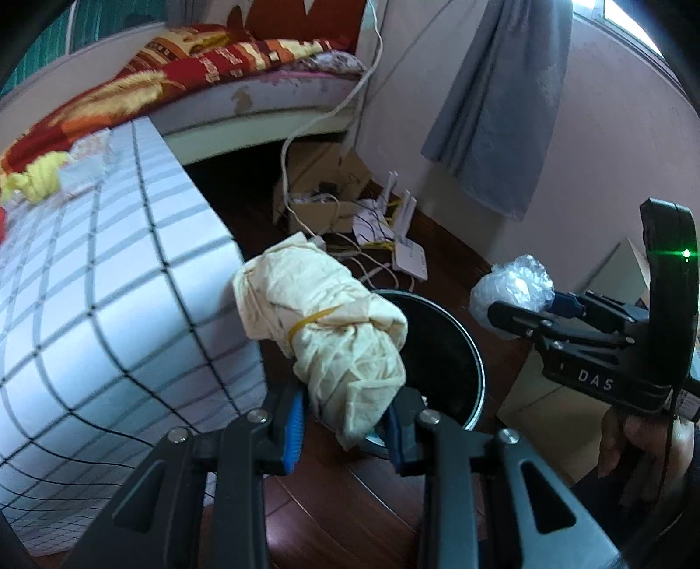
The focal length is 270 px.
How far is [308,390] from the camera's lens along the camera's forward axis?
0.098 m

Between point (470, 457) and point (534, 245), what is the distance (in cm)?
78.4

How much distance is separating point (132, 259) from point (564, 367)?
0.748ft

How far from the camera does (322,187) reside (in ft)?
3.016

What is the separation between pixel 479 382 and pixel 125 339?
14.86 inches

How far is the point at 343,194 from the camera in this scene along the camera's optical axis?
0.863m

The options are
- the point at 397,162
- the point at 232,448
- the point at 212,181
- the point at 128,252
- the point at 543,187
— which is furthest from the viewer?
the point at 212,181

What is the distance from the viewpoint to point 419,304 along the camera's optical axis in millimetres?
392

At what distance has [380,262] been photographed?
778mm

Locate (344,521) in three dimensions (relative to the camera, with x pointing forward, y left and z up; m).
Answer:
(0.367, -0.005, -0.410)

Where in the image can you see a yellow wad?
[37, 180]

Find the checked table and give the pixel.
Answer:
[110, 307]

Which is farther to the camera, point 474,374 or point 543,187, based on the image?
point 543,187

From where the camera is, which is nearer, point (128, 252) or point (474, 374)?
point (128, 252)

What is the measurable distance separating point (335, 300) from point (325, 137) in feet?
3.095

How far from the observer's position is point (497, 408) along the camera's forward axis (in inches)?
21.49

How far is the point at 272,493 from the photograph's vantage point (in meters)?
0.384

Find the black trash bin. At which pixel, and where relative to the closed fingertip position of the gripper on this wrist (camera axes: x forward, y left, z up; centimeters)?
(464, 350), offset (23.4, -18.3, -4.3)

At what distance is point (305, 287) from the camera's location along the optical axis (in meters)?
0.112

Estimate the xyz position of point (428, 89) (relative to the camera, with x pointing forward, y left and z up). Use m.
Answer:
(0.601, -0.265, 0.642)
